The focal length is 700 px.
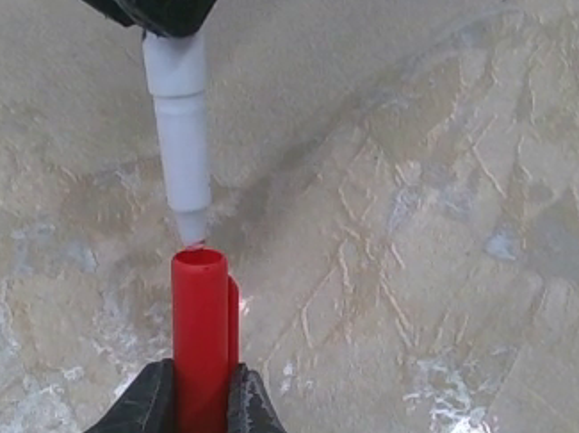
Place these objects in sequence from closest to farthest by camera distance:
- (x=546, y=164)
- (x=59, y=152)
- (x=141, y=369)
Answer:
(x=141, y=369) → (x=59, y=152) → (x=546, y=164)

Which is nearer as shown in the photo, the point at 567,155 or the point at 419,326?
the point at 419,326

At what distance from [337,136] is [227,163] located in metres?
0.031

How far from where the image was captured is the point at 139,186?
175mm

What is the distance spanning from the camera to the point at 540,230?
187mm

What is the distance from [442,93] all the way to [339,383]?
0.302ft

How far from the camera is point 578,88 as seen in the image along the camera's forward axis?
0.213 meters

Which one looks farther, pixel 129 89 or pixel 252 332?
pixel 129 89

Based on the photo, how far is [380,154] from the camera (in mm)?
191

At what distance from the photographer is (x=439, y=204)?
18.6 cm

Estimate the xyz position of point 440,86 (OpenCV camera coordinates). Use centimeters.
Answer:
(4.3, -3.7, 20.6)

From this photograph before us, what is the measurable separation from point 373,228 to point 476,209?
0.096 feet

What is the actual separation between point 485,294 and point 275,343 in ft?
0.180

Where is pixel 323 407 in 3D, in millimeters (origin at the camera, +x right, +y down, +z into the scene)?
(8, 43, 155)

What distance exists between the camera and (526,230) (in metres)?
0.186

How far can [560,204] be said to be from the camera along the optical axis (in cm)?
19.2

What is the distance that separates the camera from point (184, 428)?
0.139m

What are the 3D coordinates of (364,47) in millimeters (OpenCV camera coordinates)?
(21, -49, 209)

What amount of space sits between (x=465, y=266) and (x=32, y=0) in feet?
0.462

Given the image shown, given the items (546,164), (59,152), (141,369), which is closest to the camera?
(141,369)

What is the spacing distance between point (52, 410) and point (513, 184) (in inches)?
5.18

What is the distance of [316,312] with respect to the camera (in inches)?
6.52

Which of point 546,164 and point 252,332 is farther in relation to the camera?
point 546,164
